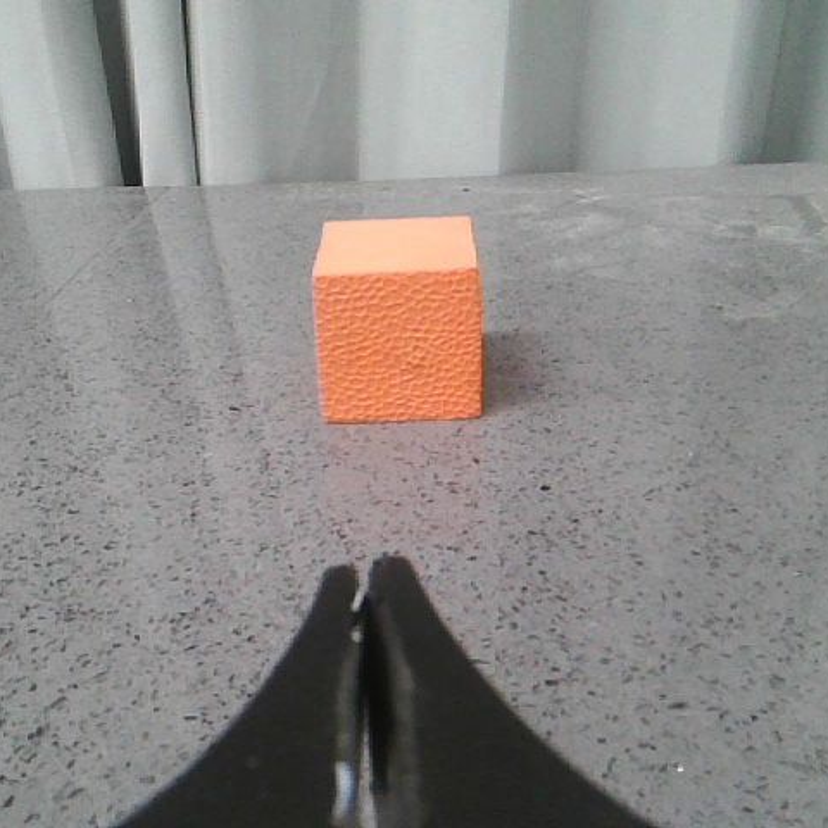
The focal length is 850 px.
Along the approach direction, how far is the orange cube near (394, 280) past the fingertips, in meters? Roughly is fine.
0.19 m
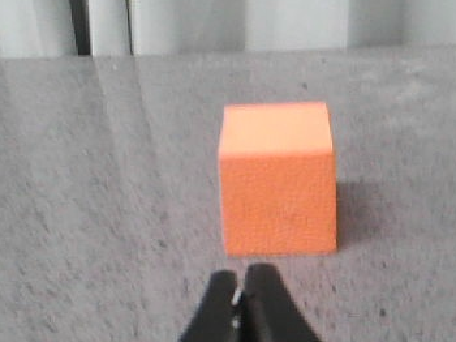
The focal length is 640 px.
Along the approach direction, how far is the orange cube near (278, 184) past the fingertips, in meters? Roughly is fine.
0.20 m
